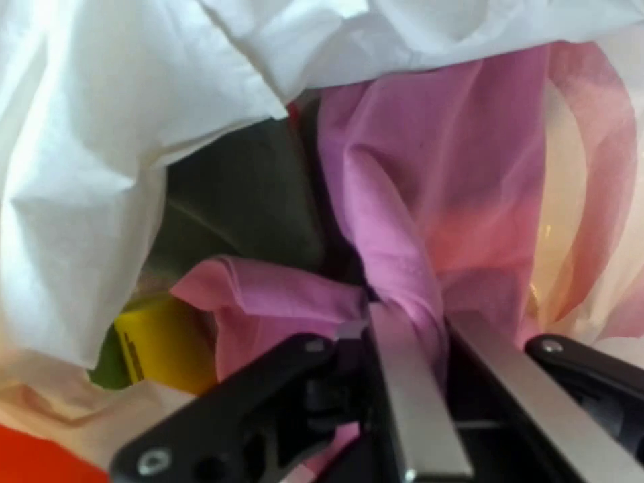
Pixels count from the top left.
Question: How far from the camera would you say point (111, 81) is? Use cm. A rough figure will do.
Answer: 12 centimetres.

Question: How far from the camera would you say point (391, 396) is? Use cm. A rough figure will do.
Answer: 9 centimetres.

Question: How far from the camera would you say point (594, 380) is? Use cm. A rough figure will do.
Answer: 11 centimetres.

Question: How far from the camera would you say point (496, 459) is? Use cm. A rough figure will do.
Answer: 8 centimetres.

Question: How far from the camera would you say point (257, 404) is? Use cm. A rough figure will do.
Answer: 9 centimetres.

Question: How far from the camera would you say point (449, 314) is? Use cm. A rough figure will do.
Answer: 13 centimetres.

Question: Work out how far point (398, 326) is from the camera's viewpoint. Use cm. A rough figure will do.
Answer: 12 centimetres.

